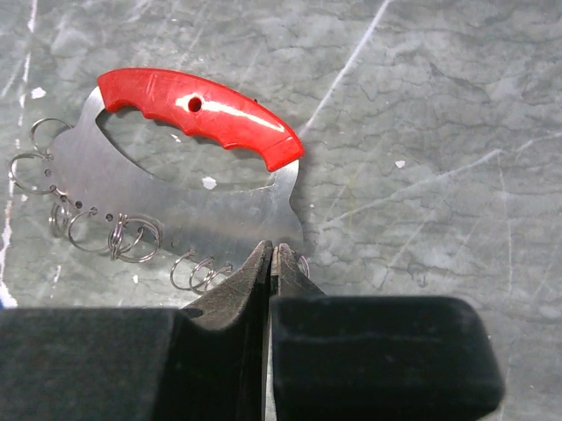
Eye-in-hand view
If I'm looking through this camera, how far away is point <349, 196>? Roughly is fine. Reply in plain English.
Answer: Roughly 0.17 m.
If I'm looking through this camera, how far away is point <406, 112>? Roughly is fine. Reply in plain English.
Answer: Roughly 0.17 m.
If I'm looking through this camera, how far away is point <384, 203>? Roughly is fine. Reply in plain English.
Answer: Roughly 0.17 m.
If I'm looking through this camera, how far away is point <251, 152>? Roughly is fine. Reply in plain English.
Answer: Roughly 0.18 m.
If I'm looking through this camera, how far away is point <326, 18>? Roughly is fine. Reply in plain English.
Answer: Roughly 0.17 m.
